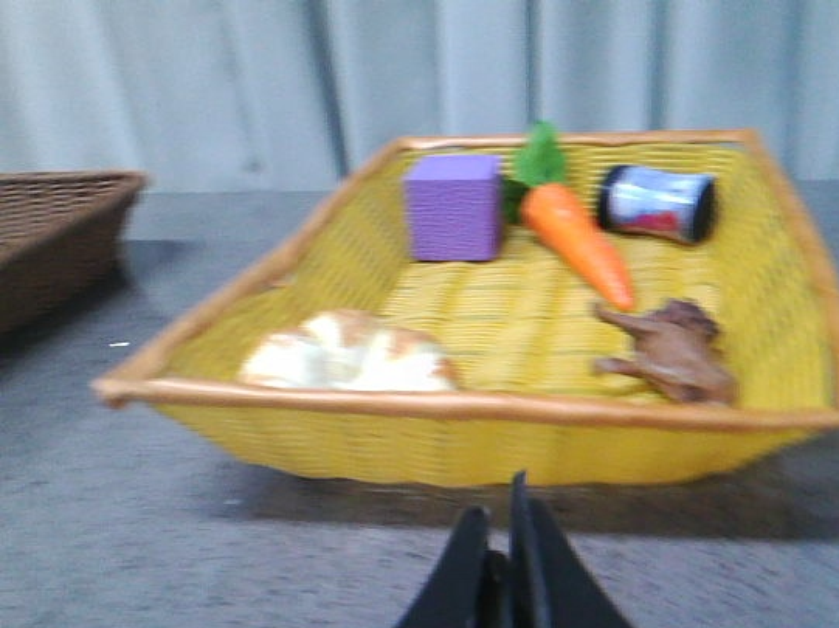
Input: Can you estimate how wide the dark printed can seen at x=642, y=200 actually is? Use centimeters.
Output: 4.4
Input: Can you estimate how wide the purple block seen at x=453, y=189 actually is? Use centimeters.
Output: 6.5
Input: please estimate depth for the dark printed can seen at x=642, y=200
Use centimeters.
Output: 54.0
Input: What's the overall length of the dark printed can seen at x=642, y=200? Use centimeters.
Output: 8.2
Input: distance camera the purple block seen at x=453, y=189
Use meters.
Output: 0.518
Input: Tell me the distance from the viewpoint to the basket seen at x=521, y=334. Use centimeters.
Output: 45.8
